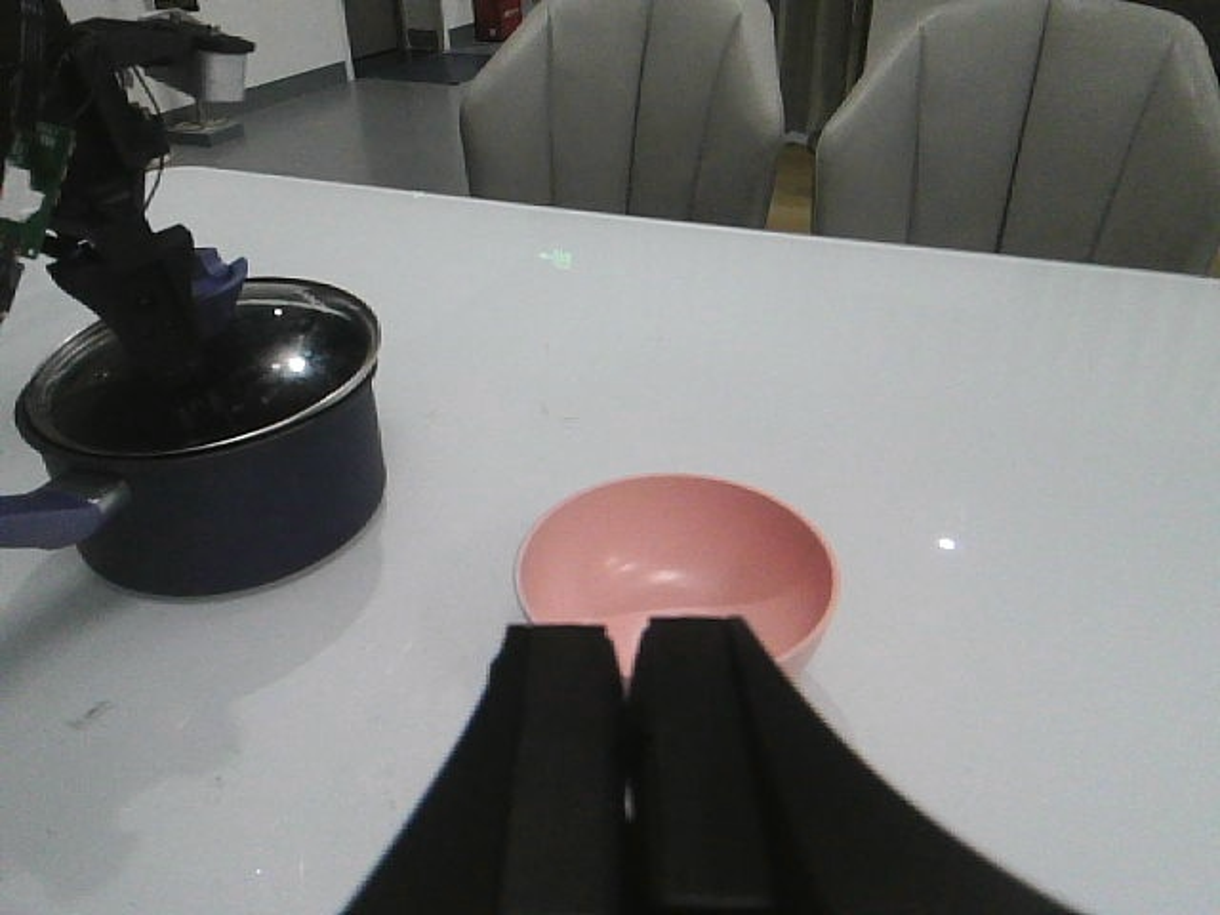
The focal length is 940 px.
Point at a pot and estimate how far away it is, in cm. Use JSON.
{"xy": [218, 485], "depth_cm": 42.2}
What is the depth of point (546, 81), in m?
1.411
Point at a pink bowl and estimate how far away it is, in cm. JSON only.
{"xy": [633, 551], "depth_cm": 45.1}
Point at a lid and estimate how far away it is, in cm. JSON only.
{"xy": [294, 351], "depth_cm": 48.1}
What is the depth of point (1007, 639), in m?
0.433
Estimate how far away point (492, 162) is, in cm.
141.2
